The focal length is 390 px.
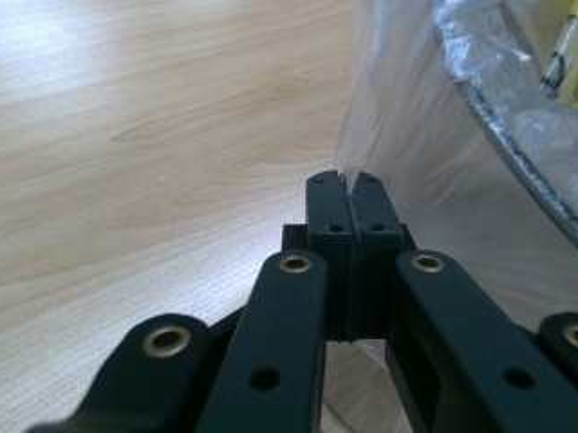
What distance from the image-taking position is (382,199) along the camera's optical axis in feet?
0.330

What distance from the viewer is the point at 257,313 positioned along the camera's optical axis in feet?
0.208

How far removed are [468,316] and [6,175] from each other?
22.8cm

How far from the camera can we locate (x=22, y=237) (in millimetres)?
193

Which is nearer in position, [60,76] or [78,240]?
[78,240]

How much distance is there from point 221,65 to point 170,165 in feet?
0.339

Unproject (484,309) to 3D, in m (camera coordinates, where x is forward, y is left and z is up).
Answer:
(0.062, -0.032, -0.015)

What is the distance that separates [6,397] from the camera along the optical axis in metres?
0.158

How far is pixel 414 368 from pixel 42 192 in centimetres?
20.5

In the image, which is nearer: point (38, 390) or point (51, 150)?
point (38, 390)

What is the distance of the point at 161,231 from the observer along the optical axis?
0.212m

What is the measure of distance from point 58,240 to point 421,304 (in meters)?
0.187

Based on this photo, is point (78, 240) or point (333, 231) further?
point (78, 240)

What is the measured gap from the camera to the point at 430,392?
0.068 meters

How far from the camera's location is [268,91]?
29.4 centimetres

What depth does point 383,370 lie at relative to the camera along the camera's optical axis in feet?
0.651

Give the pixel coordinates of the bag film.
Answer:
(439, 172)

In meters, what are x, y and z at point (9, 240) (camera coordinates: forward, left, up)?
(0.191, 0.129, -0.011)
